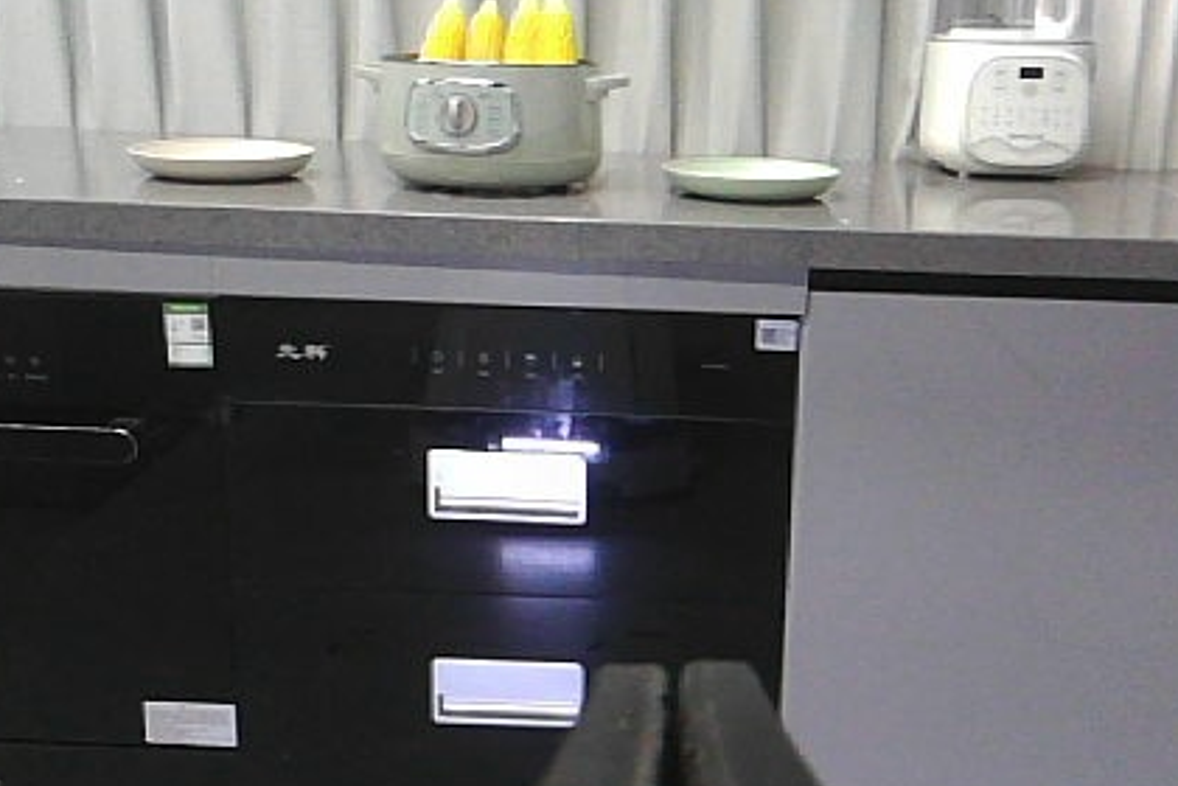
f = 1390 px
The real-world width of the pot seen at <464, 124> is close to 13cm.
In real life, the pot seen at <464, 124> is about 23cm long.
